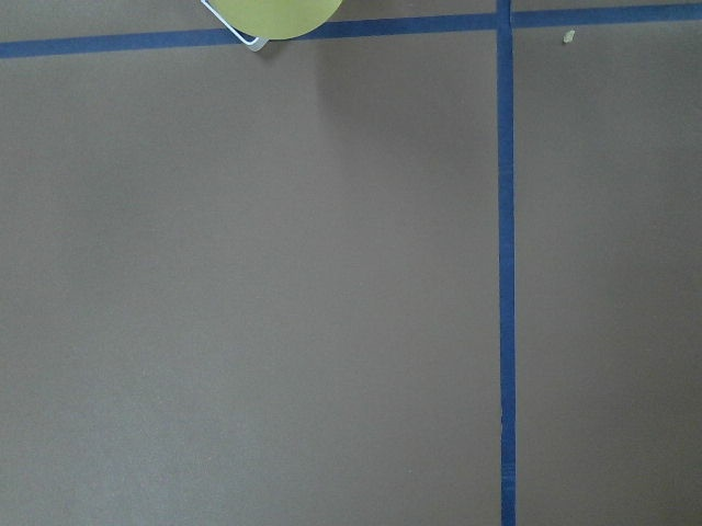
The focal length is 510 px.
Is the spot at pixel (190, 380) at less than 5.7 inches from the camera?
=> No
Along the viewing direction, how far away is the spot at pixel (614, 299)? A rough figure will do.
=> Approx. 13 inches
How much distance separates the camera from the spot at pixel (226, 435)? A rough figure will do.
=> Approx. 14 inches
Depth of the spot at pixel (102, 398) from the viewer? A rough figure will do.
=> Approx. 14 inches
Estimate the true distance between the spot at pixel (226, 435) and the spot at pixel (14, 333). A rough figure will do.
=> Approx. 6 inches
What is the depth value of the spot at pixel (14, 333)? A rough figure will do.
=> Approx. 14 inches
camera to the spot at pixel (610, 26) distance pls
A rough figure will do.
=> Approx. 12 inches
